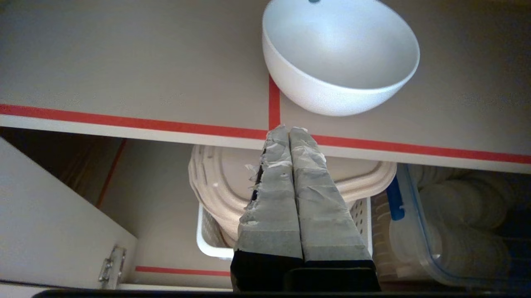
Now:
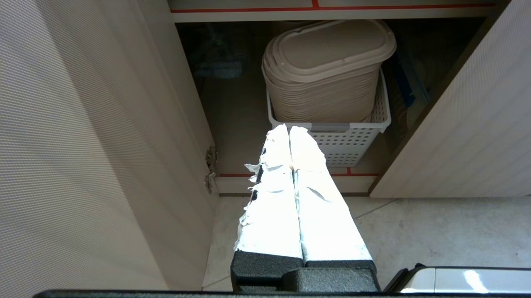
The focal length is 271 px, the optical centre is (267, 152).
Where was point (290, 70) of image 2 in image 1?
[227, 200]
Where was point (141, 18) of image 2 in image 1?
out of view
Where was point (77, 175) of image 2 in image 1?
out of view
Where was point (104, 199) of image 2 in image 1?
out of view
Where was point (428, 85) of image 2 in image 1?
[420, 194]
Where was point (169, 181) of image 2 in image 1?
out of view
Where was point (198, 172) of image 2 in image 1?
out of view
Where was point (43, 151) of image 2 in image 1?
out of view
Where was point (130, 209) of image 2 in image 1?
out of view
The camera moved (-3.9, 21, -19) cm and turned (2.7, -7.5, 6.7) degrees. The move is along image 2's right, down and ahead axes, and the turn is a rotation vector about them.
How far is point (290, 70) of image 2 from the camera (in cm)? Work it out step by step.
Match in image 1: (227, 200)
Lens distortion: small
Without the rotation = (227, 200) rotated by (-2.7, 7.5, -6.7) degrees = (269, 215)
Parallax in y = 215 - 70 = 145 px
Pixels from centre = 215 - 152 = 63 px
Depth = (focal length · move down - pixels from centre · move ahead) / parallax = (271 · 21 - 63 · (-19)) / 145 = (5691 - (-1197)) / 145 = 6888 / 145 = 47.5 cm
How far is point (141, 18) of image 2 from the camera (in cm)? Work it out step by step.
Match in image 1: out of view, so can't triangulate
Estimated depth ≈ 29.0 cm
